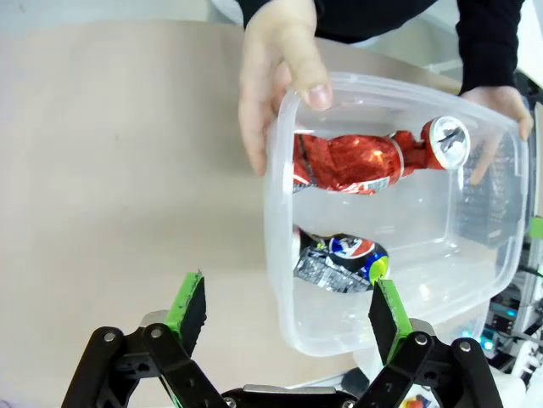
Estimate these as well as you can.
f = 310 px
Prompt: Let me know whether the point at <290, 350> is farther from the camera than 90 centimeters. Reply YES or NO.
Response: NO

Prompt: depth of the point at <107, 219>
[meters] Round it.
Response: 0.37

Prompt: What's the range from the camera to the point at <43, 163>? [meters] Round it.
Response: 0.33

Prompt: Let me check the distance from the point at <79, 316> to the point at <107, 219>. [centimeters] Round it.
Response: 15

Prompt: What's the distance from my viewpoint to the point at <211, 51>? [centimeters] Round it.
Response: 38

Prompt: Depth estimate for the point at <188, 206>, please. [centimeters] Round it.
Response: 40

